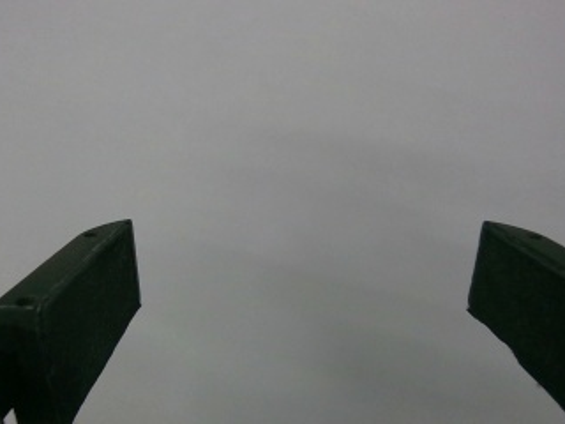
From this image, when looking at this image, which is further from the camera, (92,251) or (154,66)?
(154,66)

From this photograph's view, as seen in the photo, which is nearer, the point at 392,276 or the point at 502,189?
the point at 392,276

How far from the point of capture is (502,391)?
0.431 ft

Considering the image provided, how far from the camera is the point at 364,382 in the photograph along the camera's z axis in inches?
5.19

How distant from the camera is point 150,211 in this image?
0.17 m

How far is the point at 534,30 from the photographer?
24.2 centimetres

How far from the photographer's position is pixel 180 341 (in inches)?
5.42

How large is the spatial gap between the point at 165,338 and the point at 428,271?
10.5 centimetres

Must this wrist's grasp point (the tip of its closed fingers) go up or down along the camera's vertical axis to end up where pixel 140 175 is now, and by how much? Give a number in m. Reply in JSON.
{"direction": "up", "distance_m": 0.024}

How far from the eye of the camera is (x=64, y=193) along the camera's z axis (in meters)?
0.17

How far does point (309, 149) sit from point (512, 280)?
0.12 metres

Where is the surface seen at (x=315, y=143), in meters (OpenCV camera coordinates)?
(0.016, -0.034, 0.191)

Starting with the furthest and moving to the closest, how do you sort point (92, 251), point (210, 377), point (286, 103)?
point (286, 103), point (210, 377), point (92, 251)

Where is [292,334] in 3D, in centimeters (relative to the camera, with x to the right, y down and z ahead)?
(0.3, 4.5, 14.0)

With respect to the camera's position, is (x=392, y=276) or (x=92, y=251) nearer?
(x=92, y=251)

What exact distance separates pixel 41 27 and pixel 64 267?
25.1 centimetres

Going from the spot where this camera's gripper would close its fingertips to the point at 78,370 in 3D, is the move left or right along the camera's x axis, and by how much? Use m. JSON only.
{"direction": "left", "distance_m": 0.042}

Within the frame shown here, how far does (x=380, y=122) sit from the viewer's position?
0.654 feet

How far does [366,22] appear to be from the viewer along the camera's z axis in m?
0.25

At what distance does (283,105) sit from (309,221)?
7.4cm

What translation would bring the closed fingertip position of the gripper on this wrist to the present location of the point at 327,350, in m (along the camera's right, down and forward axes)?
(0.011, 0.043, 0.025)

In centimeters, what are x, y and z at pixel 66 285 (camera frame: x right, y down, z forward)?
(-3.7, 1.3, 6.4)

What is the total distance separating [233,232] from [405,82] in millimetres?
132

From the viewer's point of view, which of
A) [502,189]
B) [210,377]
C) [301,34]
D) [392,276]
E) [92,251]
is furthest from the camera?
[301,34]

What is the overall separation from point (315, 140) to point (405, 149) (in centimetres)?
4.4

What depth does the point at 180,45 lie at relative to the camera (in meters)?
0.23

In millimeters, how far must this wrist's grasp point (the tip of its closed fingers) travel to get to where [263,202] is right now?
62
